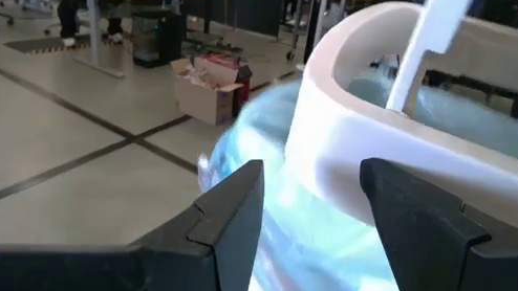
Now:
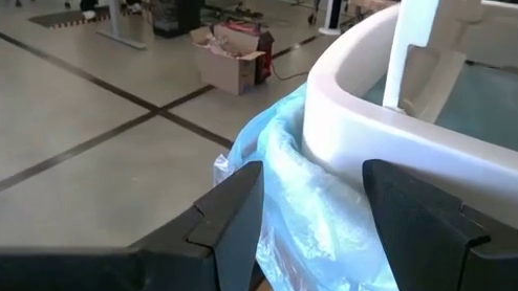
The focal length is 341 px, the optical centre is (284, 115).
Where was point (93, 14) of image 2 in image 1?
[73, 41]
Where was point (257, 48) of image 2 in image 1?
[235, 80]
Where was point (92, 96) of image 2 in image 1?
[66, 122]
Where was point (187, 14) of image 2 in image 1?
[168, 45]
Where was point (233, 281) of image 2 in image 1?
on the gripper
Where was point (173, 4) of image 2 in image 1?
[154, 36]
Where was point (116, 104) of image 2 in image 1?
[91, 130]
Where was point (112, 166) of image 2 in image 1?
[82, 193]
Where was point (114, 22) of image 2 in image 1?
[94, 50]
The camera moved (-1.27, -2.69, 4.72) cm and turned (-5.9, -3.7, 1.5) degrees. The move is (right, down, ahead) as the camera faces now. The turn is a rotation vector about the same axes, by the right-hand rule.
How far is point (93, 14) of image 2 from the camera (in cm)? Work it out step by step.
Same point in image 1: (73, 41)
Lens distortion: small
With the camera's turn undone = (73, 41) rotated by (5.9, 3.7, -1.5) degrees = (95, 12)
Disparity in x = 95 - 93 = 2 px, too small to triangulate
Estimated depth: about 364.2 cm
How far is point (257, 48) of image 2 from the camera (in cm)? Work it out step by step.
Same point in image 1: (235, 80)
Lens distortion: small
With the camera's turn undone = (235, 80) rotated by (5.9, 3.7, -1.5) degrees = (255, 45)
Disparity in y = 45 - 48 = -3 px, too small to triangulate
Estimated depth: about 250.2 cm
